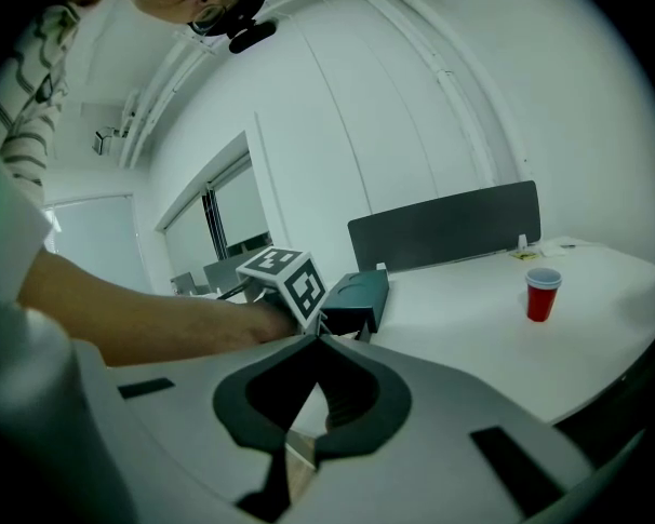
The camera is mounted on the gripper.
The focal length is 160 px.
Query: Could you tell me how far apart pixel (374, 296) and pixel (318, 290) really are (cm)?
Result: ~22.0 cm
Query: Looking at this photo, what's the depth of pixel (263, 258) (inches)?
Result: ~7.4 in
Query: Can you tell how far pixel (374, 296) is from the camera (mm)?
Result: ~374 mm
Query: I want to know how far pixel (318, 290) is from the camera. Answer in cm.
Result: ~19.7 cm
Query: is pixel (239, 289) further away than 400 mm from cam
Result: no
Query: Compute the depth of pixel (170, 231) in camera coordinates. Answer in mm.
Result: ~1704 mm
